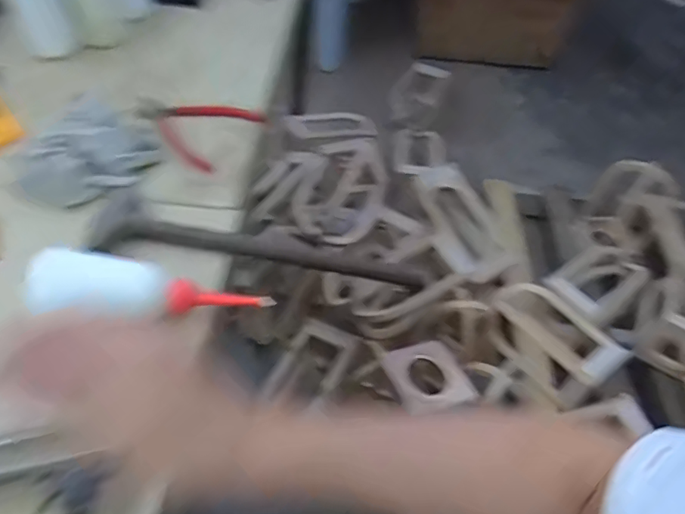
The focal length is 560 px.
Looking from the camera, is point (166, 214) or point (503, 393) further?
point (503, 393)

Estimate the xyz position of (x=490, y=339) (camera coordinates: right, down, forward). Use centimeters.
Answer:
(30.8, 17.3, 116.0)

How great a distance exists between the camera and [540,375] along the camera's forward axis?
1099 millimetres

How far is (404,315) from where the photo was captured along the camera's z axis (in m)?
1.068

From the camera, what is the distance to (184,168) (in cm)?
59.6

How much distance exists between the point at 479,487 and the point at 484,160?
187.0cm

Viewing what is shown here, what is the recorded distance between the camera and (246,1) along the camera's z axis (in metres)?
0.847

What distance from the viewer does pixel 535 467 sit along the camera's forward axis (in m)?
0.313

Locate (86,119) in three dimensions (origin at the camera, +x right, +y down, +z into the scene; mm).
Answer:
(-271, -146, 589)

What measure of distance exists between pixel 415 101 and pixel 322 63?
457mm

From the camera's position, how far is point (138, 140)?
58.0 cm

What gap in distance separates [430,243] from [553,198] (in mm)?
450

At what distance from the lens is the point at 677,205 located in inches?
55.63

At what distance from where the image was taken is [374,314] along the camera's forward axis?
106.7cm

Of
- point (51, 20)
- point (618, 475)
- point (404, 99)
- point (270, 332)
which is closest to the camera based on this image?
point (618, 475)

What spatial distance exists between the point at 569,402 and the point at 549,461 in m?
0.829

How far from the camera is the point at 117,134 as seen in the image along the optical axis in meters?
0.569

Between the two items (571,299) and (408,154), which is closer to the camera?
(571,299)

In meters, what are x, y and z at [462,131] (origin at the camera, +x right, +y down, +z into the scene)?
(0.441, -0.464, 2.050)

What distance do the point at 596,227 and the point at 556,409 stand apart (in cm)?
50.5

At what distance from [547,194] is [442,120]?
0.712 metres

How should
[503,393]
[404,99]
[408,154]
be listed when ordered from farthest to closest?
[404,99] > [408,154] > [503,393]

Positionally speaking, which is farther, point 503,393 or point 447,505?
point 503,393
